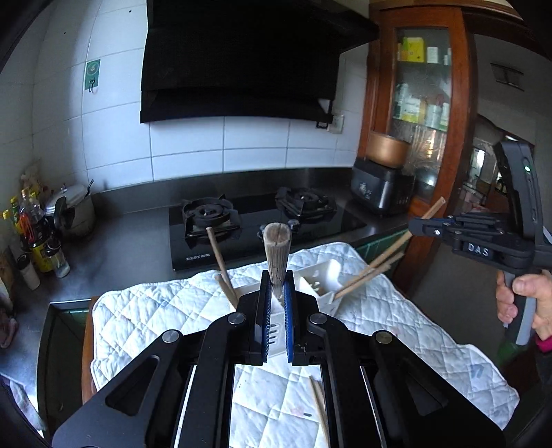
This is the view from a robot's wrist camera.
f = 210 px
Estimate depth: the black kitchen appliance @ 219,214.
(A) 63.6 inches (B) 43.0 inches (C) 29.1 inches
(C)
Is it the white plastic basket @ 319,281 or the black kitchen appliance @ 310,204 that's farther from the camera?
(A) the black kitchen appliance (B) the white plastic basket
(A)
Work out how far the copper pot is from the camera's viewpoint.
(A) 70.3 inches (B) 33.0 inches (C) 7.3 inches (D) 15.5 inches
(B)
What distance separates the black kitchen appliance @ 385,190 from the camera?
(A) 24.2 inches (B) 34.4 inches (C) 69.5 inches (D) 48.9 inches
(B)
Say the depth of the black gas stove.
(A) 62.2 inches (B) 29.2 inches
(B)
